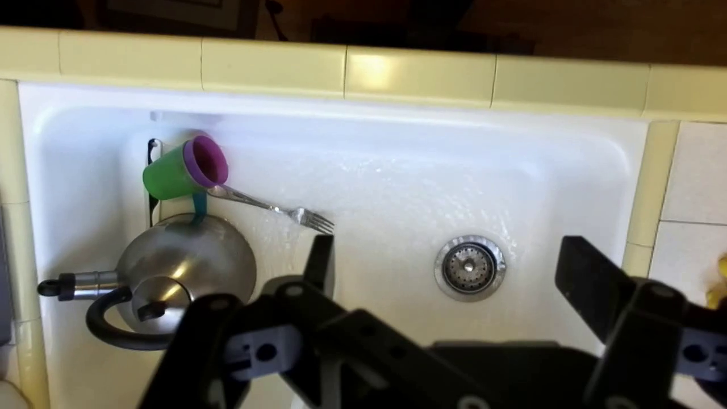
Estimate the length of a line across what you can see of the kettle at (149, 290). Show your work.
Actual size ≈ 23.5 cm
Edge pixels: (86, 324), (246, 241)
Apparent size = √((246 − 86)² + (324 − 241)²) = 180 px
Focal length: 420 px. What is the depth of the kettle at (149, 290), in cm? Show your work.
Depth = focal length × actual size ÷ apparent size = 420 × 23.5 ÷ 180 = 54.8 cm
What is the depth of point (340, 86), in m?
0.446
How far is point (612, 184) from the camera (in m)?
0.510
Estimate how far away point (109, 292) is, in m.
0.535
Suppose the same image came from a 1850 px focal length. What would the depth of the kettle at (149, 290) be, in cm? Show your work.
Depth = focal length × actual size ÷ apparent size = 1850 × 23.5 ÷ 180 = 241.5 cm
